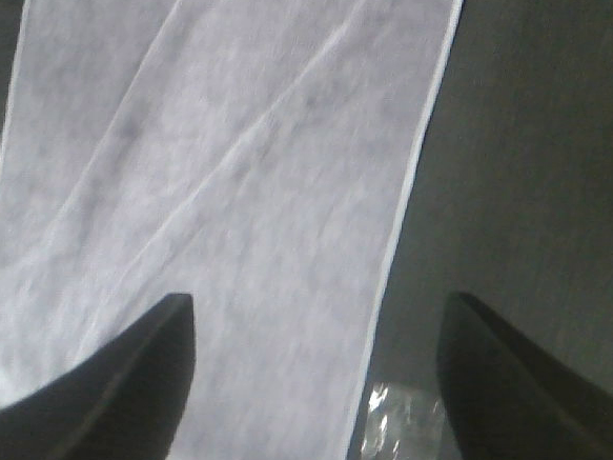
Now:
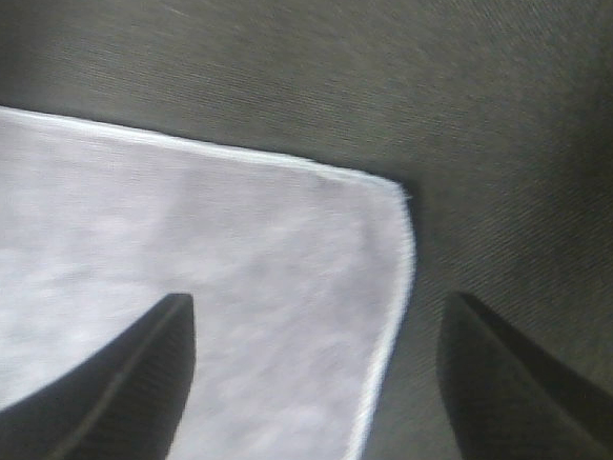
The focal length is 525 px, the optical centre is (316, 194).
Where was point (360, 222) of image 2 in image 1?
out of view
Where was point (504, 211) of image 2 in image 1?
out of view
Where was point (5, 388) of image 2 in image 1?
[183, 29]
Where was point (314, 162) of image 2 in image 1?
out of view
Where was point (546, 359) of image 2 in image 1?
on the gripper
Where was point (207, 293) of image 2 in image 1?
out of view
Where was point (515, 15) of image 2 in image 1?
out of view
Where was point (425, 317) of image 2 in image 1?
out of view
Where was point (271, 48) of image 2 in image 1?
out of view
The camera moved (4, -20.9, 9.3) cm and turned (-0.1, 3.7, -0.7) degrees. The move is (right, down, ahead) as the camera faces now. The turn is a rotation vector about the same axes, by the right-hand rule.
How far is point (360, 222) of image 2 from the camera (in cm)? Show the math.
In image 1: out of view, so can't triangulate
Depth by eye: about 23.4 cm
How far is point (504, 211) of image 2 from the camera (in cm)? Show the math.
In image 1: out of view, so can't triangulate
Depth by eye: about 22.4 cm
